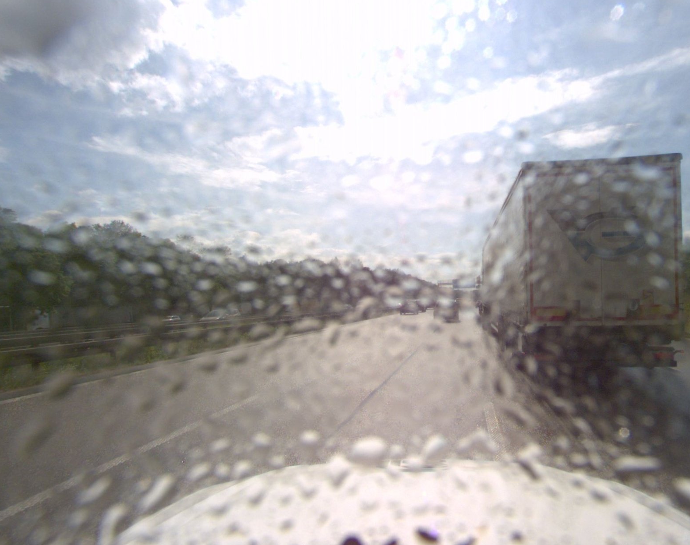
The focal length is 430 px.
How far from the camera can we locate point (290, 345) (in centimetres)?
1562

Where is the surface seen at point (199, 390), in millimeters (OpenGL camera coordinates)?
(-2442, -2031, -7761)

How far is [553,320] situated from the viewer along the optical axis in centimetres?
663

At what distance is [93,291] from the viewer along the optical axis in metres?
52.1

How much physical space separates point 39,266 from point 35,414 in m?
41.3

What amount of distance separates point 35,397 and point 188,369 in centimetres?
313

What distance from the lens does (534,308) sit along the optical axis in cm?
677

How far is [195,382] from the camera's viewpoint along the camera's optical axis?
8857 mm

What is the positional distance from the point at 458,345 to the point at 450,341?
1719 millimetres

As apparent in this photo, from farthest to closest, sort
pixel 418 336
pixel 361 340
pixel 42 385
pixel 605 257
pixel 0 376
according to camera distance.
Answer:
pixel 418 336
pixel 361 340
pixel 0 376
pixel 42 385
pixel 605 257

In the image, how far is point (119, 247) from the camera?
5952 centimetres

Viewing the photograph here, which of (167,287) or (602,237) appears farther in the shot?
(167,287)

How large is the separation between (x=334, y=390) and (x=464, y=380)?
2.37 metres

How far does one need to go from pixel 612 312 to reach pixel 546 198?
2211mm

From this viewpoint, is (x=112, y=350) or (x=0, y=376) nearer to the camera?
(x=0, y=376)

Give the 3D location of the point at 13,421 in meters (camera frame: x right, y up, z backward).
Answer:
(-4.28, -1.96, -6.24)

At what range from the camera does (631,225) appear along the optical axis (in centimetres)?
641

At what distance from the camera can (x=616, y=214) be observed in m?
6.49

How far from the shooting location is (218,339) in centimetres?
1571

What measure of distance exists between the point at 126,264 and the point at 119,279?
183 inches

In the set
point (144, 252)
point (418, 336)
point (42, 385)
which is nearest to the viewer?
point (42, 385)

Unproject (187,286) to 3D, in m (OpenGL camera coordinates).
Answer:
(-20.48, -2.02, -61.17)

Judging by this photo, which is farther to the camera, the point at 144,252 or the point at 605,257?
the point at 144,252
